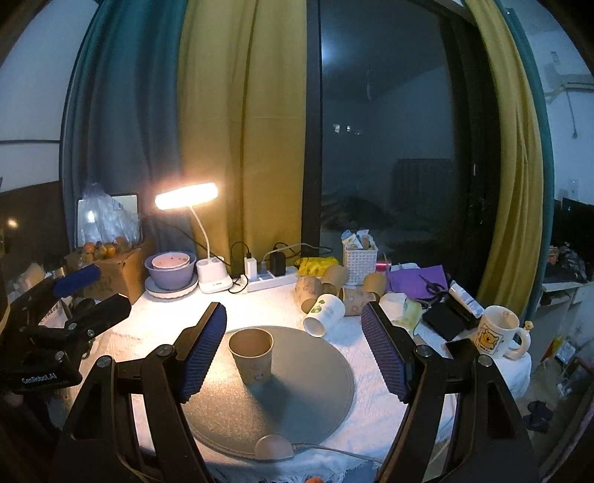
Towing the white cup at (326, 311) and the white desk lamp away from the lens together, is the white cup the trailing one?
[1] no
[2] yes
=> 2
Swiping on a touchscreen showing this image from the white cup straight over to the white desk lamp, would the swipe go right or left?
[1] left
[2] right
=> 1
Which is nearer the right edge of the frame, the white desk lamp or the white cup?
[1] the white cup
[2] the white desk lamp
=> 1
